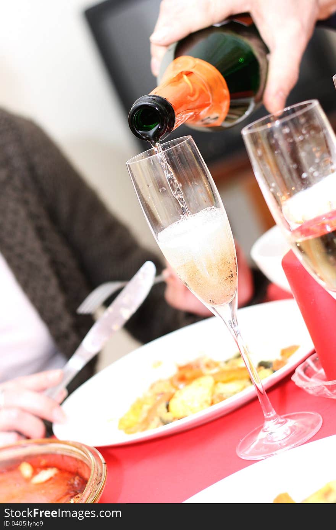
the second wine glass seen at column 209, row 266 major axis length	0.202 m.
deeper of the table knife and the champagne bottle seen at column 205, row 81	The table knife.
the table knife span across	0.019 m.
